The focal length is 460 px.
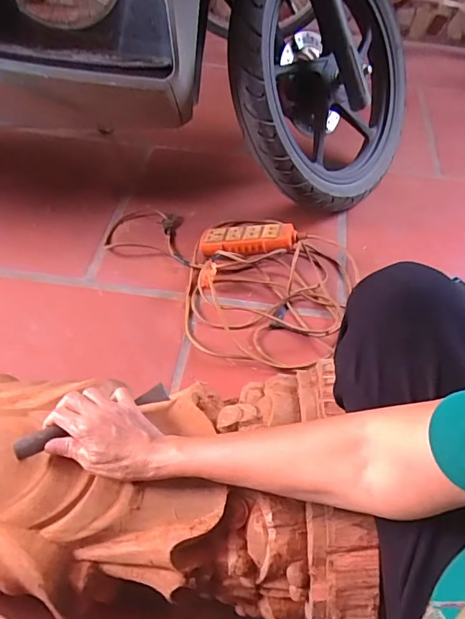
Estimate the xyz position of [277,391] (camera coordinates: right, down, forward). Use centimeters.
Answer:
(5.7, 10.3, 56.5)

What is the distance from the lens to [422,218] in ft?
3.585

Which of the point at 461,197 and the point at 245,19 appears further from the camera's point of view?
the point at 461,197

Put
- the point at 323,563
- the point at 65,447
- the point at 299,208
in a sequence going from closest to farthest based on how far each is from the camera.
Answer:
the point at 323,563
the point at 65,447
the point at 299,208

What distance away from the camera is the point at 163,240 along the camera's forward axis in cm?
99.5

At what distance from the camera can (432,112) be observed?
1423 mm

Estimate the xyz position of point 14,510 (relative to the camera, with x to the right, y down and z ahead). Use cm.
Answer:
(-23.2, 21.5, 49.3)

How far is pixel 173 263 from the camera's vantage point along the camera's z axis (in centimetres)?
95.4

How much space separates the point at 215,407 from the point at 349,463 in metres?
0.245

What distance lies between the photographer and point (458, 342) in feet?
1.172

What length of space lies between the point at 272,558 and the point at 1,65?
790mm

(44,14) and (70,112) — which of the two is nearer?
(70,112)

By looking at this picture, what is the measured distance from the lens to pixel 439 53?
1.774 m

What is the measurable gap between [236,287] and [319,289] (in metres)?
0.166

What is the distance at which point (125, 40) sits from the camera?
32.66 inches

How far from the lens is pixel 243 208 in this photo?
1091 millimetres

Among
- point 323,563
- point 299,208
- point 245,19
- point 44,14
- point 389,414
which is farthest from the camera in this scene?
point 44,14

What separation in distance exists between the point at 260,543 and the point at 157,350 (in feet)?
1.502

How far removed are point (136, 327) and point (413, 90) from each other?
1207 mm

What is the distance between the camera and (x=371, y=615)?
42.9cm

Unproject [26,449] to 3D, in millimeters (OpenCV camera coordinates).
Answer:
(-219, 149, 493)

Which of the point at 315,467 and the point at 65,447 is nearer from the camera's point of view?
the point at 315,467

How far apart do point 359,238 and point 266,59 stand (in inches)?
16.87
